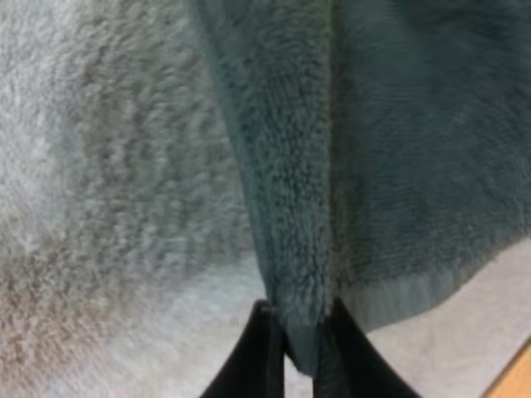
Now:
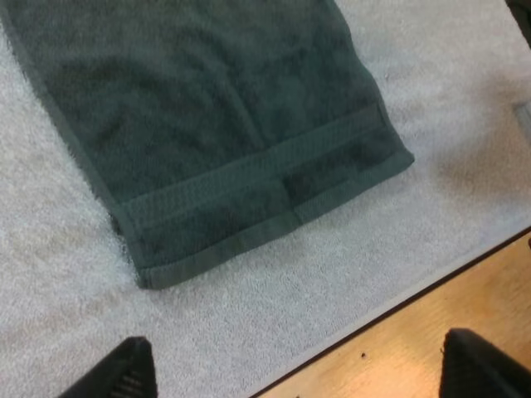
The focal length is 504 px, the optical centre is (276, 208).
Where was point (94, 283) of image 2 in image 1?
out of view
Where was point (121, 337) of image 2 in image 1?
out of view
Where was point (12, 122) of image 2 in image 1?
out of view
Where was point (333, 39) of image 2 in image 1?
out of view
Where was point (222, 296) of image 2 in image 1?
out of view
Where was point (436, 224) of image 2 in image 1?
out of view
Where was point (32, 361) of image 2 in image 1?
out of view
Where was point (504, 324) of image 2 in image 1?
out of view
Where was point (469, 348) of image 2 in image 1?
on the gripper
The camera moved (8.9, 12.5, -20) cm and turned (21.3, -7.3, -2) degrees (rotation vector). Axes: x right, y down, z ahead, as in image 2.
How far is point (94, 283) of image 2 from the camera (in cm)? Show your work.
In image 1: out of view, so can't triangulate
Depth: about 33.7 cm
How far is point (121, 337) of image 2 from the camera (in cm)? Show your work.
In image 1: out of view, so can't triangulate
Depth: about 33.6 cm
